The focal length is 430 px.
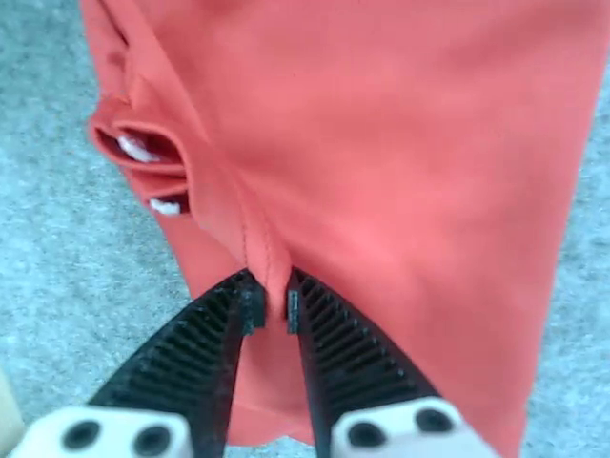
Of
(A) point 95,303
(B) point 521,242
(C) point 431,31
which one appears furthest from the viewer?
(A) point 95,303

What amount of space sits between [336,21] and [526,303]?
113 millimetres

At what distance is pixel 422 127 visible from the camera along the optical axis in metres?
0.13

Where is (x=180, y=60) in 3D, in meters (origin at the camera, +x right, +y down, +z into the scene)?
(-0.034, -0.046, 0.124)

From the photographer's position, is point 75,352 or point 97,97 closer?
point 97,97

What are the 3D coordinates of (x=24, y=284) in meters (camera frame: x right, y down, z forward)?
(-0.108, 0.024, 0.170)

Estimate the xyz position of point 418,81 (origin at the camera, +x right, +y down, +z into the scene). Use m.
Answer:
(0.034, -0.040, 0.123)

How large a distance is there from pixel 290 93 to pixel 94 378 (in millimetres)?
154

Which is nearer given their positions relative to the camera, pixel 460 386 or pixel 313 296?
pixel 313 296

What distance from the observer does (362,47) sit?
12.0cm

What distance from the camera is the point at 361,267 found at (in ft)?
0.48

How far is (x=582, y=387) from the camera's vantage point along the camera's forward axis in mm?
186

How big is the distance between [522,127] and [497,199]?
0.076 feet

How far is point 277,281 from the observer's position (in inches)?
5.06

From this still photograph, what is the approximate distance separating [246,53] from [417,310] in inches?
4.04

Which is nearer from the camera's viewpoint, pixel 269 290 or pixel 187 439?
pixel 187 439

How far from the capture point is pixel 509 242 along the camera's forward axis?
14.3 cm

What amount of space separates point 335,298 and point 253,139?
54mm

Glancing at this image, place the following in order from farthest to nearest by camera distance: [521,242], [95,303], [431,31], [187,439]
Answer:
1. [95,303]
2. [521,242]
3. [431,31]
4. [187,439]

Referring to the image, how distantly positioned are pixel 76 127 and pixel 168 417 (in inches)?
4.13

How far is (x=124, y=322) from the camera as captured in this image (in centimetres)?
17.8

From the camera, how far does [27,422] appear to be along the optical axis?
0.683 feet

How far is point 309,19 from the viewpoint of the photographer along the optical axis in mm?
117
